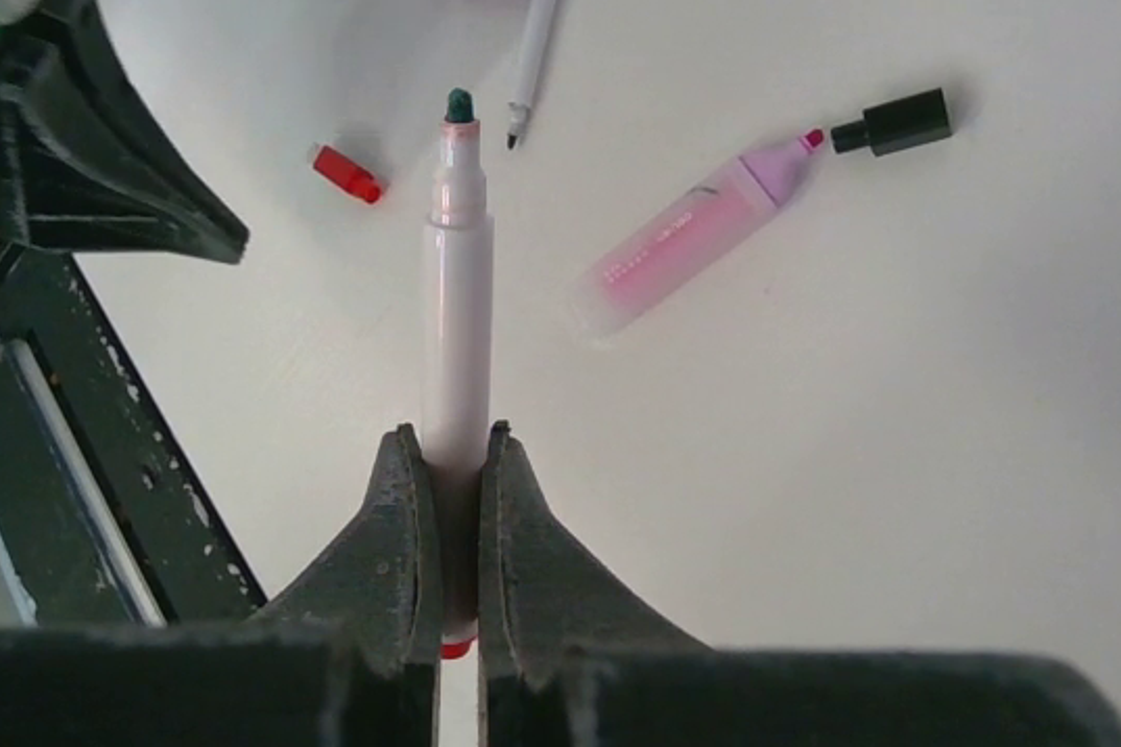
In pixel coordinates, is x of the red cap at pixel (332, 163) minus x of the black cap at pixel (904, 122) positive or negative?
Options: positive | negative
negative
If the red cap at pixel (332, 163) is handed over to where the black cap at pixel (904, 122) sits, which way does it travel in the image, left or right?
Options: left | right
right
